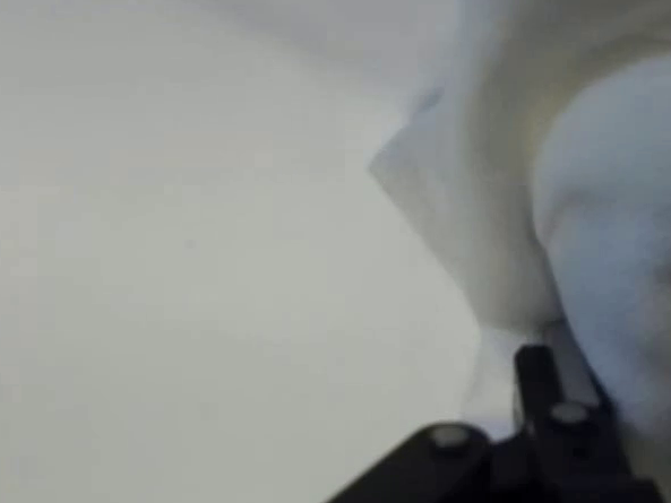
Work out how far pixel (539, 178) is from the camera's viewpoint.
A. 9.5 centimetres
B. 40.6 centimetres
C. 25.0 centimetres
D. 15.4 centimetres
D.
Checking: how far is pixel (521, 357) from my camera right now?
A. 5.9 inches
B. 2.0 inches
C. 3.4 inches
A.
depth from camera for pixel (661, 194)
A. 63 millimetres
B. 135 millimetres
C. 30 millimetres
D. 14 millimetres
B.
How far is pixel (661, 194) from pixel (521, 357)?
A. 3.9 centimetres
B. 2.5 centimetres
A.
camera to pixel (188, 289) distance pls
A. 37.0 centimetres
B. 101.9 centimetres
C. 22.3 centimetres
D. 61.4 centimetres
C.
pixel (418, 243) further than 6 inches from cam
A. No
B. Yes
B.
